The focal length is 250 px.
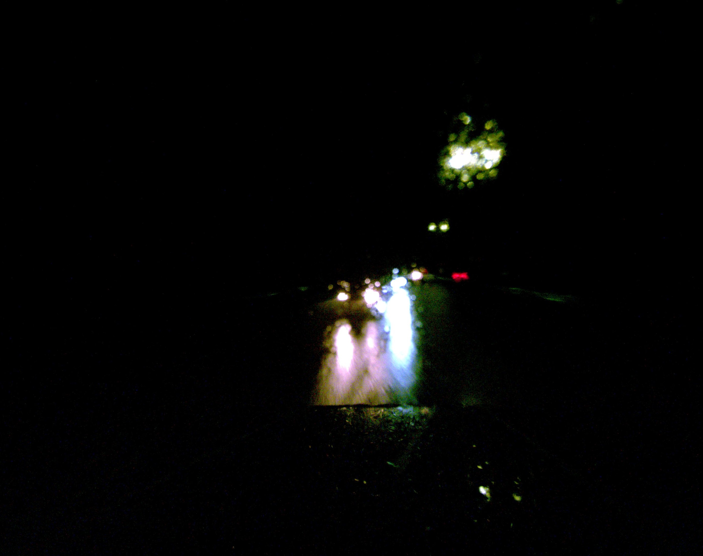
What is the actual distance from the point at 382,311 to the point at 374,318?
153cm

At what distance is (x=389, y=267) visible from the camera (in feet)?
214

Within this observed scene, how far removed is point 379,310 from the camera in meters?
10.1

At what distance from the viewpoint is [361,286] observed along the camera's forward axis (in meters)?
9.96

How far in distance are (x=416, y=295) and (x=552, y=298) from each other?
422 inches

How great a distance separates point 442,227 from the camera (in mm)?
46975

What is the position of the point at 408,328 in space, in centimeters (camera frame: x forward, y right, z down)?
(740, 167, 143)

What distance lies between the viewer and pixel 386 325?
8070mm

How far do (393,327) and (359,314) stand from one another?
8.40ft

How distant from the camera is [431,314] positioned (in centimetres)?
961

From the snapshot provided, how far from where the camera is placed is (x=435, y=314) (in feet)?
31.3

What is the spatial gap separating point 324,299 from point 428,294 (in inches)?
306

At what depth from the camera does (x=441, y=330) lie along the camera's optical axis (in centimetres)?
698

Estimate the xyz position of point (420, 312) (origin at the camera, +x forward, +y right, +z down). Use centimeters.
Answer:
(1026, 282, 130)

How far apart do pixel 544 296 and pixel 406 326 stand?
480cm

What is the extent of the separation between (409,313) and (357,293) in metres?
2.29

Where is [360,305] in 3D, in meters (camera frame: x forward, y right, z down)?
(9.48, 0.31, 0.97)

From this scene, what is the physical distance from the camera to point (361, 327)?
9.88 meters
